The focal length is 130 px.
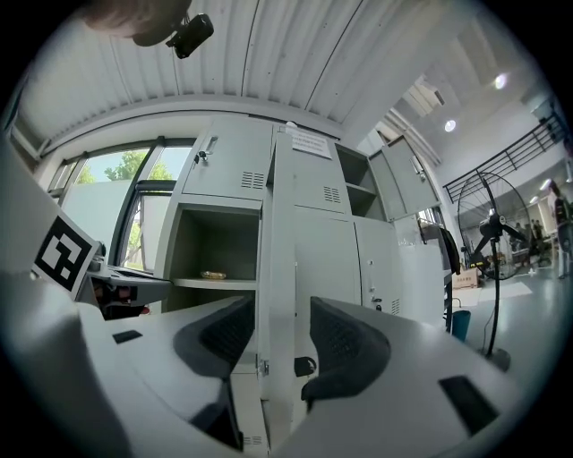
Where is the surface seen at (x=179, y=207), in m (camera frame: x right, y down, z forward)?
(-0.308, -0.069, 0.321)

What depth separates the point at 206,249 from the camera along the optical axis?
1.935ft

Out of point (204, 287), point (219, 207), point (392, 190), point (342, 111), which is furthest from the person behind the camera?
point (342, 111)

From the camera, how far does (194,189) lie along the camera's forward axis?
340 mm

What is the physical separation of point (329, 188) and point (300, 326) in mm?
465

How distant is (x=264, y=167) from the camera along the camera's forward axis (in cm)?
42.8

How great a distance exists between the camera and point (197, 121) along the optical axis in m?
0.948

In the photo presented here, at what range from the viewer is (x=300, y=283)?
347 mm

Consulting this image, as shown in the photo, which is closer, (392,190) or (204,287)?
(204,287)

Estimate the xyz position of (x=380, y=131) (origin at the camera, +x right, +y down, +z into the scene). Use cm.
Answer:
(234.8, -253.2, 256.1)

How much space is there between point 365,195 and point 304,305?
62.9 centimetres

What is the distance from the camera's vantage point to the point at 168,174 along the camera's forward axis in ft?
3.305

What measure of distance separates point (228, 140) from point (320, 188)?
0.385 meters

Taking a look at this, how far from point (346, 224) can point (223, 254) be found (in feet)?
1.963

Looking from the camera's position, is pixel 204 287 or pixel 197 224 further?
pixel 197 224

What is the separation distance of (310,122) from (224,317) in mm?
1665

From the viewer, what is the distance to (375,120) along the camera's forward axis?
0.996 metres

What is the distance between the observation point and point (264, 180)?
0.414m

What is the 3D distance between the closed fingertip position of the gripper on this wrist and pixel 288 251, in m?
0.037

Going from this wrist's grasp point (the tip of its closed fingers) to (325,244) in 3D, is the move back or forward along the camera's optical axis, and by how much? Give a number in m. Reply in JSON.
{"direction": "forward", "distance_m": 0.298}

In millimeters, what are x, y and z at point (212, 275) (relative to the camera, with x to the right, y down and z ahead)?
(-282, 165, 457)

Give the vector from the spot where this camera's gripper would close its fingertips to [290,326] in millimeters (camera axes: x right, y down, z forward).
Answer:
(9, 25, -10)

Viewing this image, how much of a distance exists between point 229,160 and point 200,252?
1.269 ft

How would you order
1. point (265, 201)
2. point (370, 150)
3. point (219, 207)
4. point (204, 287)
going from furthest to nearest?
point (370, 150) → point (219, 207) → point (204, 287) → point (265, 201)

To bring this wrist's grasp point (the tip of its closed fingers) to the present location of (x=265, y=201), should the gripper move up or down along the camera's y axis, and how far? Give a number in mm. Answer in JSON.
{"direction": "up", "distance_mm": 109}

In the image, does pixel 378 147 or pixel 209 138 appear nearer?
pixel 209 138

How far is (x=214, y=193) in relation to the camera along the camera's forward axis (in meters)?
0.354
